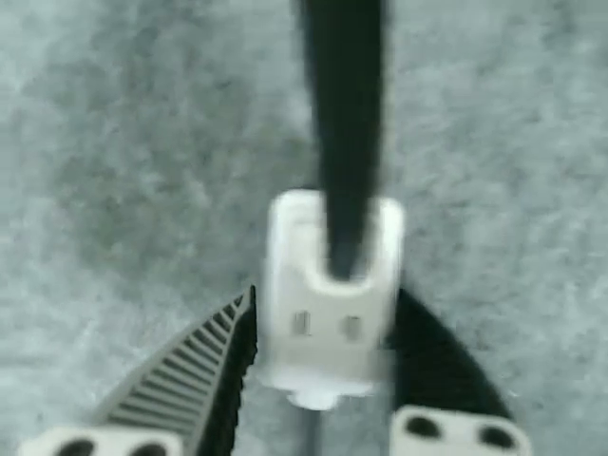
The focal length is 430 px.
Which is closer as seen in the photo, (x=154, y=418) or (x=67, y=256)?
(x=154, y=418)

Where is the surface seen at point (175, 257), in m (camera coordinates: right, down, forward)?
(-0.032, 0.009, 0.117)

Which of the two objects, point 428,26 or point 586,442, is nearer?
point 428,26

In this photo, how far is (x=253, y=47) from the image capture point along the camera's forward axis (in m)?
0.094

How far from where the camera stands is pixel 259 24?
0.092m

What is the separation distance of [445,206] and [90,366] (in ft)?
0.364

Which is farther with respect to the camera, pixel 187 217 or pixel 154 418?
pixel 187 217

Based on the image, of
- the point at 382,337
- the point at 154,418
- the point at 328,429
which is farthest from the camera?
the point at 328,429

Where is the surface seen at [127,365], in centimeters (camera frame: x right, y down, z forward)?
(-4.9, 4.2, 12.9)

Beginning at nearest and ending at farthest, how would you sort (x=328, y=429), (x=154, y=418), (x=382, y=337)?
(x=154, y=418) < (x=382, y=337) < (x=328, y=429)

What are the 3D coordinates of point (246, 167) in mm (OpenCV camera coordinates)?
(-12, -14, 107)

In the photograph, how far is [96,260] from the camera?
118 mm

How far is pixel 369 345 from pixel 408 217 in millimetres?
33

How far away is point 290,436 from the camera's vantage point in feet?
0.436

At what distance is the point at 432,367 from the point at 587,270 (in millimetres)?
54

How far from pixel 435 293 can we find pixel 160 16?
93mm

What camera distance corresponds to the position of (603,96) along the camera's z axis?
3.73 inches

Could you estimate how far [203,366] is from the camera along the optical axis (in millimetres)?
89

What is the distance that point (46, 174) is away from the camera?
10.9 centimetres

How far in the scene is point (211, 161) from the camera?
10.7 centimetres

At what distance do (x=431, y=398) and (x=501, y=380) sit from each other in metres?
0.054

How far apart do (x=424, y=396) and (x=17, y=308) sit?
0.113 m

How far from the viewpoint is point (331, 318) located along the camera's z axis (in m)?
0.100
